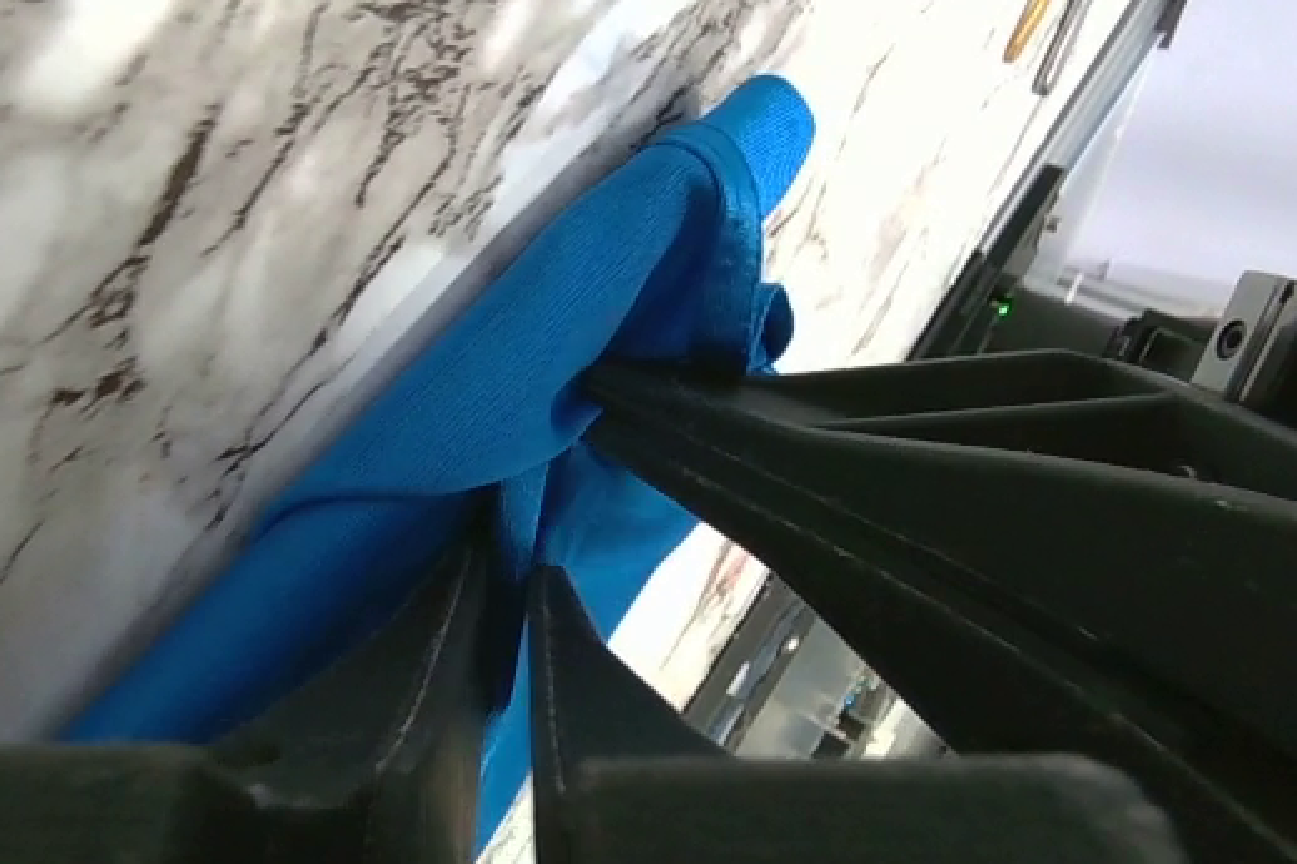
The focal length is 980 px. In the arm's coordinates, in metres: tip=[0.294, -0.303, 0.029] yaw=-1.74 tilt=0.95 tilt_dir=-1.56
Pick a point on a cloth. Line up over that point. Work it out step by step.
Cloth: at (649, 269)
Spot straight below the gripper: (450, 547)
Offset right in the picture ≈ 0.027 m
Offset up in the picture ≈ 0.043 m
Picture right, in the arm's axes = (cos(yaw), sin(yaw)) = (cos(-1.74), sin(-1.74)) = (-0.168, -0.986)
Picture up, in the arm's axes = (-sin(yaw), cos(yaw)) = (0.986, -0.168)
Move = offset right · picture right + offset up · picture up = 0.027 · (-0.168, -0.986) + 0.043 · (0.986, -0.168) = (0.038, -0.034) m
New position = tip + move = (0.294, -0.303) + (0.038, -0.034) = (0.332, -0.337) m
Distance to move = √(0.038² + (-0.034)²) = 0.051 m
Lined up already (within 0.02 m)? 0.051 ≥ 0.02, so no
